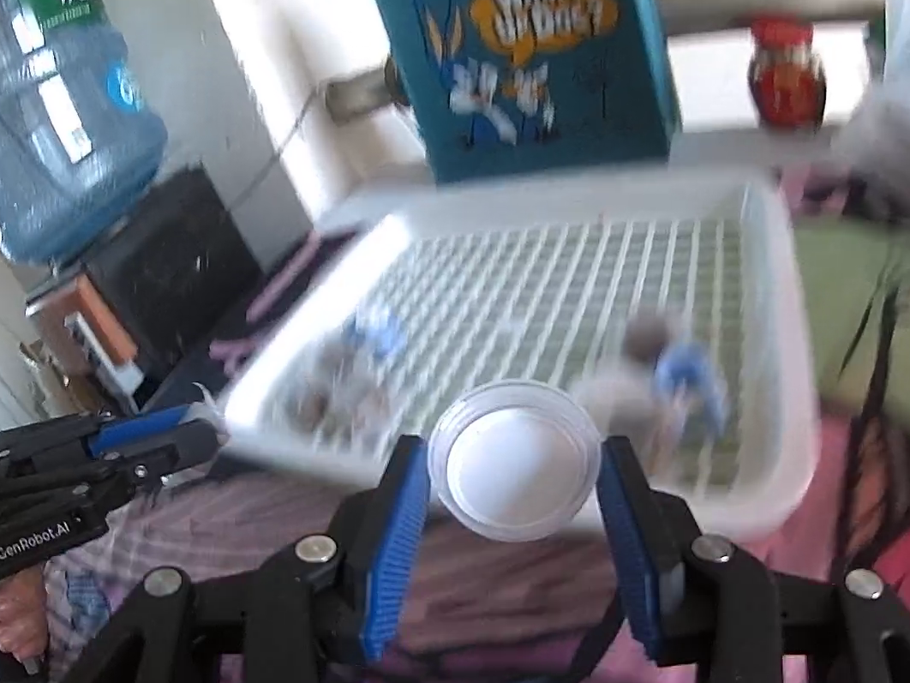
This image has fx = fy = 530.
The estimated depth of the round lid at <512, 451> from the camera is 128 mm.
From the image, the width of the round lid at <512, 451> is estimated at 42 mm.
